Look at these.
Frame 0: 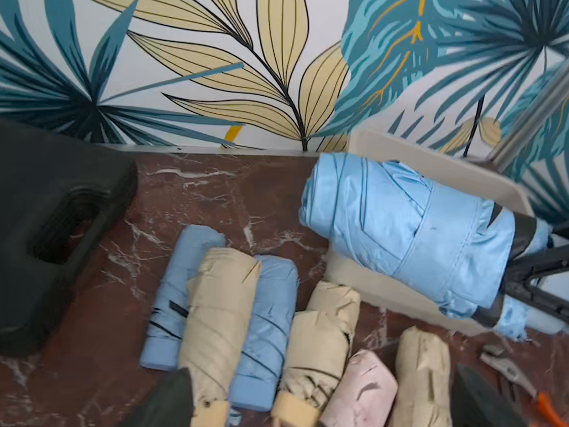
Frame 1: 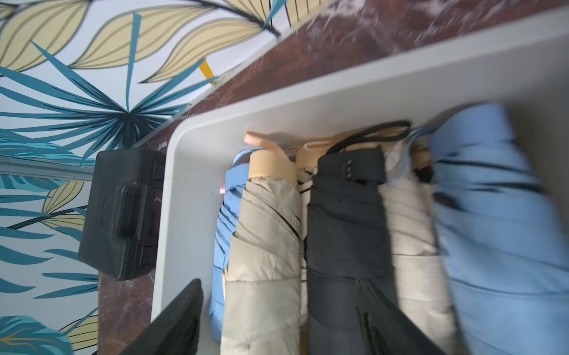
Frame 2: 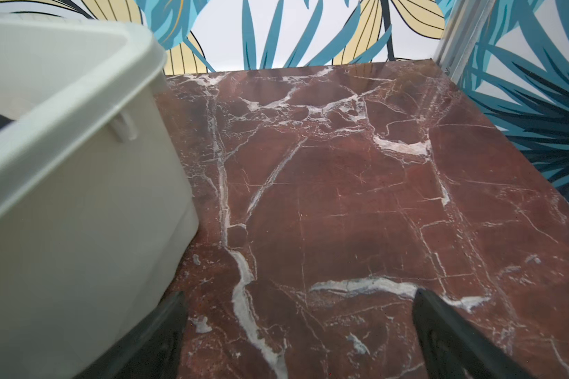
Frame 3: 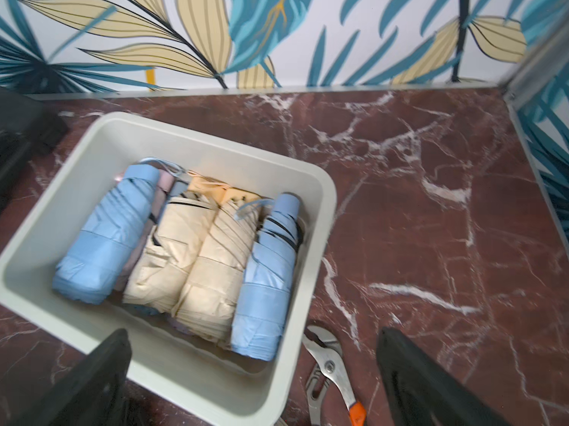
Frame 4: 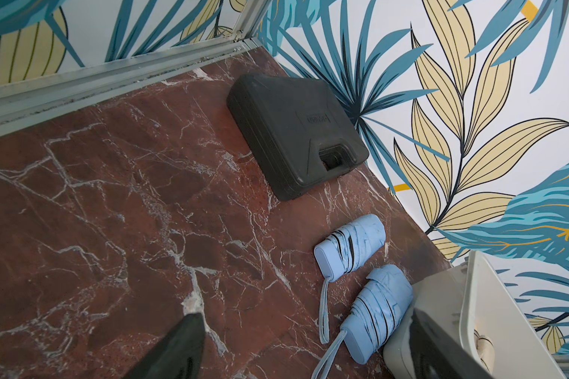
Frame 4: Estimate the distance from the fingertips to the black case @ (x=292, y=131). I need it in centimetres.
31.1 cm
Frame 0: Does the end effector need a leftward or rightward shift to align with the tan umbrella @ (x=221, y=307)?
Left
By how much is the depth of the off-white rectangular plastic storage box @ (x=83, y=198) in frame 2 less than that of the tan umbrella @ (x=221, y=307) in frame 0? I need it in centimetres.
26.7 cm
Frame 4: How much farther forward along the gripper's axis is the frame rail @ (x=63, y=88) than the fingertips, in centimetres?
23.9 cm
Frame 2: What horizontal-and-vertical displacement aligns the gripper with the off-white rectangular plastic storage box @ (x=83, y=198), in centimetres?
8.6 cm left; 3.8 cm up
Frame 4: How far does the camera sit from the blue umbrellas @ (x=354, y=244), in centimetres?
40.0 cm
